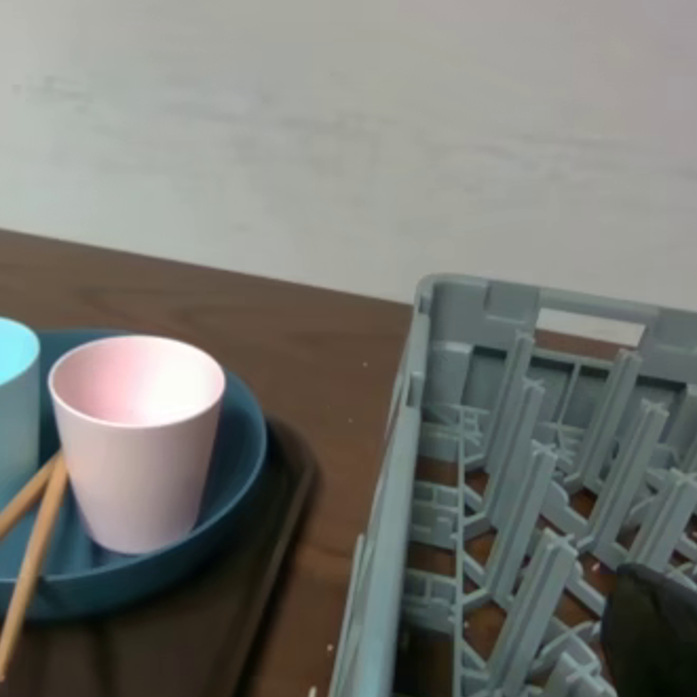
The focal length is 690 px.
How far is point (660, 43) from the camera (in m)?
0.461
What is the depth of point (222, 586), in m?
0.312
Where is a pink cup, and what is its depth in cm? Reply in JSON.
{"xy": [138, 383], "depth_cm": 32.7}
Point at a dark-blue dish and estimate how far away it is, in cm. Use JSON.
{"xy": [96, 579], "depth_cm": 26.6}
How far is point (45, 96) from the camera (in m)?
0.615
